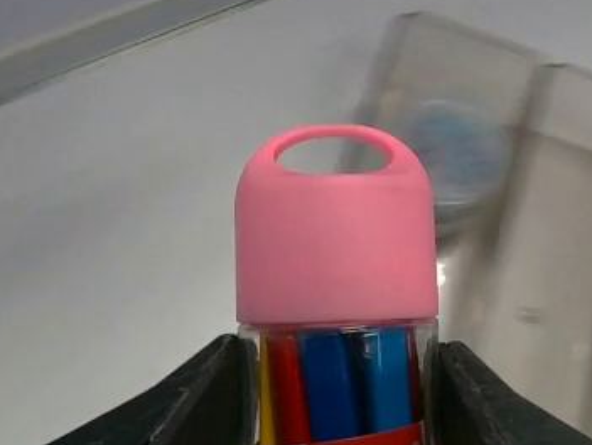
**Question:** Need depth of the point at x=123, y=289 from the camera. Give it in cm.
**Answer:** About 33.9 centimeters.

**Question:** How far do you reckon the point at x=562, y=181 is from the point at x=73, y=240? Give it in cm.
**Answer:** About 27.0 centimeters.

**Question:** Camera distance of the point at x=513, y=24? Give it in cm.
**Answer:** About 41.6 centimeters.

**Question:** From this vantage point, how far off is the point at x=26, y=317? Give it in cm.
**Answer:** About 33.2 centimeters.

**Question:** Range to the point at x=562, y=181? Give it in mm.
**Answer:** About 372 millimeters.

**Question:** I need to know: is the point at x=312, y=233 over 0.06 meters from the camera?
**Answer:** Yes.

